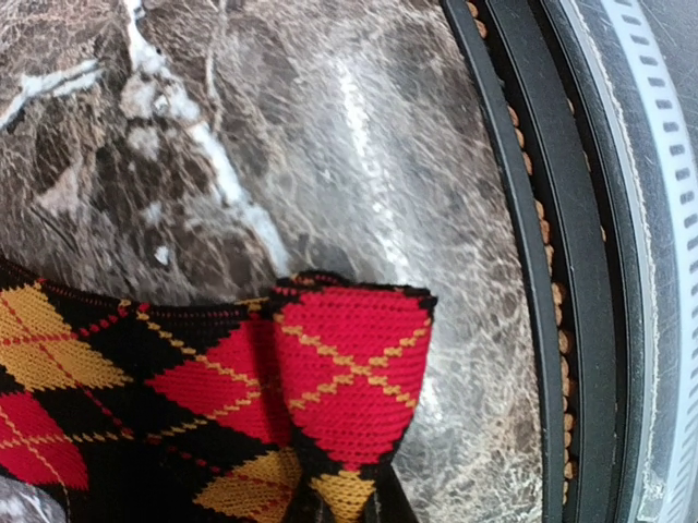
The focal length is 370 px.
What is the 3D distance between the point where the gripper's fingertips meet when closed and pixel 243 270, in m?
0.059

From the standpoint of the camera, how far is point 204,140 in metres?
0.090

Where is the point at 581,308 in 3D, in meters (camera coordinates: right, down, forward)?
(0.083, 0.016, 0.110)

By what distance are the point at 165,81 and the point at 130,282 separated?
0.183 feet

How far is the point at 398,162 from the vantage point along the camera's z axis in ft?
0.323

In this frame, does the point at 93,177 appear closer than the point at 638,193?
Yes

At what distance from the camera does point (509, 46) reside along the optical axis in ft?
0.340

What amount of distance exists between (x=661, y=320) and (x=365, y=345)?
0.455ft

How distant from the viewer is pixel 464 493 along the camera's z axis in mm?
105

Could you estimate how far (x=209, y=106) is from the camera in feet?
0.295

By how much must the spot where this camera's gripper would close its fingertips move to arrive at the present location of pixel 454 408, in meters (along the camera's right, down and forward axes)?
(0.032, -0.011, 0.010)

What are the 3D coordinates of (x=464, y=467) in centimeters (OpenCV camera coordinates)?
(4.0, 6.6, 10.4)

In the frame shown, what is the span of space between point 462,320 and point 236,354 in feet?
0.205

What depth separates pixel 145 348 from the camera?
83 mm

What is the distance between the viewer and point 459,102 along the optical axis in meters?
0.101

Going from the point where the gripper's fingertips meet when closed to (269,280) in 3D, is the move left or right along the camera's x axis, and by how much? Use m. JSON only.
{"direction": "left", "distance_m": 0.020}

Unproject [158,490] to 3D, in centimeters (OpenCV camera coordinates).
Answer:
(-5.0, 6.3, 8.2)

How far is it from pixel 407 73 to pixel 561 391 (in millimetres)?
116

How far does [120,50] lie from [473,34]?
11.0 centimetres

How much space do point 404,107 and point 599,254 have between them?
8.5cm

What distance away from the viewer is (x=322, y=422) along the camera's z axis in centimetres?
6.5

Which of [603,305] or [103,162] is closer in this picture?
[103,162]

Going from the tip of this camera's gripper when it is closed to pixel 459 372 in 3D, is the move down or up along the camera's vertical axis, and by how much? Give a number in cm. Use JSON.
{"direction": "up", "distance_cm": 2.2}

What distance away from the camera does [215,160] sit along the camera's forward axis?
9.1 cm
